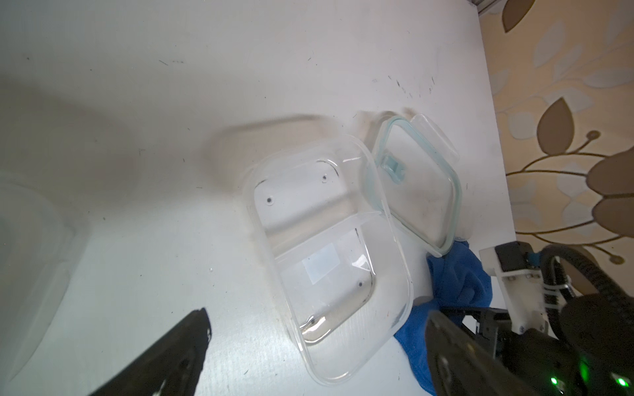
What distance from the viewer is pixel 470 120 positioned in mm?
448

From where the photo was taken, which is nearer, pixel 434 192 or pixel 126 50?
pixel 126 50

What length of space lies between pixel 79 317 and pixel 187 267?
0.071 metres

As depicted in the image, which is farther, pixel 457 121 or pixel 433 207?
pixel 457 121

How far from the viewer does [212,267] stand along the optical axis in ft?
0.658

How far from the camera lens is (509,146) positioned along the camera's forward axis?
541mm

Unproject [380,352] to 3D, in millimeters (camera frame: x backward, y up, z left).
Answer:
(-282, -185, -82)

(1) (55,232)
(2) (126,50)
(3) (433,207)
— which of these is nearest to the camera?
(1) (55,232)

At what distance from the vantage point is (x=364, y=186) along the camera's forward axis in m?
0.296

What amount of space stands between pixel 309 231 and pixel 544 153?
22.99 inches

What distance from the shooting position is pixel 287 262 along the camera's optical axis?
0.235 metres

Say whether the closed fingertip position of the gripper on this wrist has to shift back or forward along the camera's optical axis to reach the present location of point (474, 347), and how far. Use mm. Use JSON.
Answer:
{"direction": "back", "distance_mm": 24}

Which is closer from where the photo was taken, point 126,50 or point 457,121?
point 126,50

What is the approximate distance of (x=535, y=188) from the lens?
51.0 cm

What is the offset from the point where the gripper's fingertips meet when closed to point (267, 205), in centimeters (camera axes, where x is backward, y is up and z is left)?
(-13.5, 4.4, 5.1)

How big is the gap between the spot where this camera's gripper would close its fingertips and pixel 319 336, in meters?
0.175

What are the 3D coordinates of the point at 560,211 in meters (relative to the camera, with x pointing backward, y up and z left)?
(-0.481, -0.026, -0.532)

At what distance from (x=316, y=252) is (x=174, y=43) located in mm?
238

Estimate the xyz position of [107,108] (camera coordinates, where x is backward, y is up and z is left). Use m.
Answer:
(-0.176, 0.067, 0.166)

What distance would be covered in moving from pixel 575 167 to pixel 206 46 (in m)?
0.691

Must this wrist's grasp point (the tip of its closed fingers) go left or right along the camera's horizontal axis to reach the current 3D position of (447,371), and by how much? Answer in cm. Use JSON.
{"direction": "right", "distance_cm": 4.8}

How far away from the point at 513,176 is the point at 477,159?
18.4cm

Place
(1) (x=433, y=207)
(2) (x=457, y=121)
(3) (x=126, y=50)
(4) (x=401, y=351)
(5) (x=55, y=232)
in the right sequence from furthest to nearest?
(2) (x=457, y=121), (1) (x=433, y=207), (4) (x=401, y=351), (3) (x=126, y=50), (5) (x=55, y=232)

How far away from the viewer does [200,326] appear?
0.291 ft

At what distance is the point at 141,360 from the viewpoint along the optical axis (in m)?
0.066

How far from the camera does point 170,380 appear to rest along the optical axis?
0.074 m

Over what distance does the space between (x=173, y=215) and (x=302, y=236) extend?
0.407 feet
